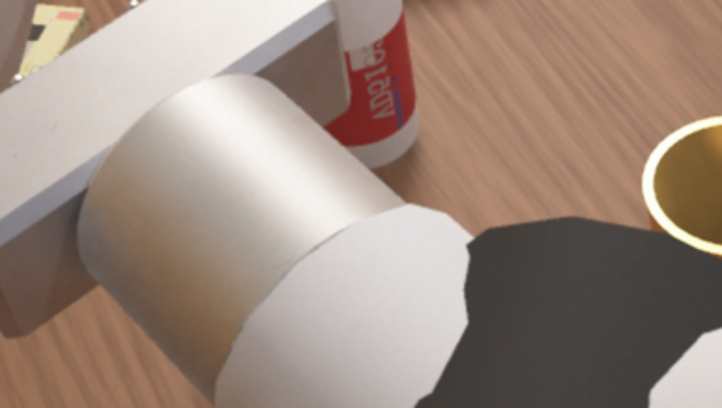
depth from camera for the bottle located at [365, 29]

About 707 mm

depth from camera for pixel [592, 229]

About 345 mm

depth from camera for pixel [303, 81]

About 423 mm

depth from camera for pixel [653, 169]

About 620 mm

